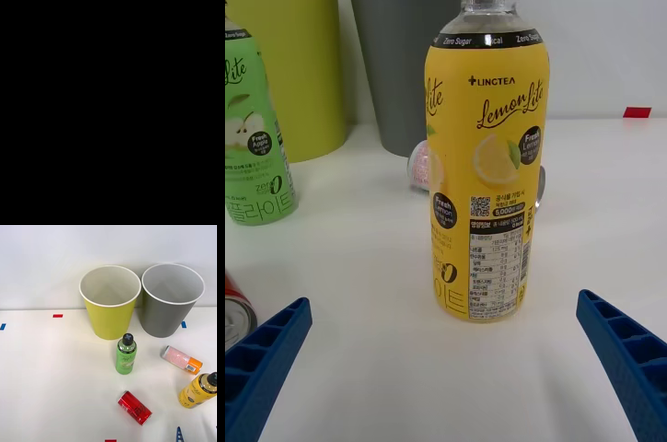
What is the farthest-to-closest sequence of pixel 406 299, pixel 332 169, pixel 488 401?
pixel 332 169 → pixel 406 299 → pixel 488 401

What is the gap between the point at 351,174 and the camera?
0.440 metres

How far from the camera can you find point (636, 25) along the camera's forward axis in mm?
532

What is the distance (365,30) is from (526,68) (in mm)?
323

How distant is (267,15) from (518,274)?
376mm

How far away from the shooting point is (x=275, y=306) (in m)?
0.254

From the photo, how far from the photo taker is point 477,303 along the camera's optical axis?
0.226m

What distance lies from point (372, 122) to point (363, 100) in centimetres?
4.0

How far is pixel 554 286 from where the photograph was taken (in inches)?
10.43

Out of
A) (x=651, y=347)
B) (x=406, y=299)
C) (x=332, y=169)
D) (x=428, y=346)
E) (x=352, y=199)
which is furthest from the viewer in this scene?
(x=332, y=169)

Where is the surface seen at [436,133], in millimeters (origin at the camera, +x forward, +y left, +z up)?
(179, 5, 44)

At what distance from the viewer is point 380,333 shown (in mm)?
233

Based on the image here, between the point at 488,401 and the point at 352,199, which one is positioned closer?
the point at 488,401

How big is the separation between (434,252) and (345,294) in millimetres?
82

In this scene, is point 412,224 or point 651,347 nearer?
point 651,347

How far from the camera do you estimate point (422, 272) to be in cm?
28.3

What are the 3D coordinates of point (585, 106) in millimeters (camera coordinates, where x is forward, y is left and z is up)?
(605, -238, 196)

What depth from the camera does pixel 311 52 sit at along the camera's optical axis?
42.2 centimetres

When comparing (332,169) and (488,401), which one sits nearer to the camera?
(488,401)

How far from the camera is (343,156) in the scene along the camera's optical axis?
0.491m

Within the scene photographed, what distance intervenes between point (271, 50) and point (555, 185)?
0.355 m

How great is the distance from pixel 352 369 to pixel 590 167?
0.358m

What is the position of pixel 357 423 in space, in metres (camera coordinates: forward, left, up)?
(0.185, 0.044, -0.101)
